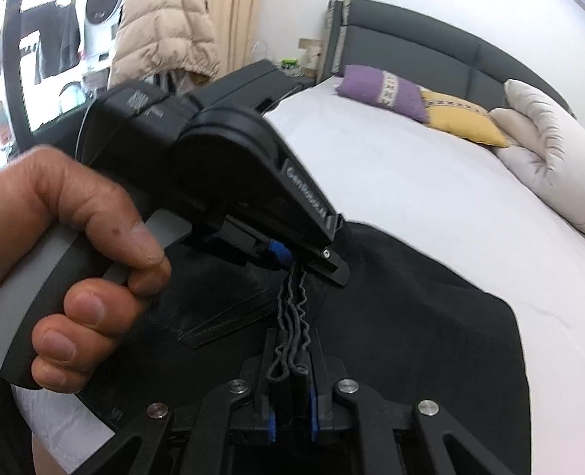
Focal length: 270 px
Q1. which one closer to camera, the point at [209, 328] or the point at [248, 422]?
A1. point at [248, 422]

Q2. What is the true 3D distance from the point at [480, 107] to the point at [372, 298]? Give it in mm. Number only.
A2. 1415

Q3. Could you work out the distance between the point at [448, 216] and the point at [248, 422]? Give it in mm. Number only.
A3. 424

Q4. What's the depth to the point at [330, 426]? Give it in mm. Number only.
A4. 61

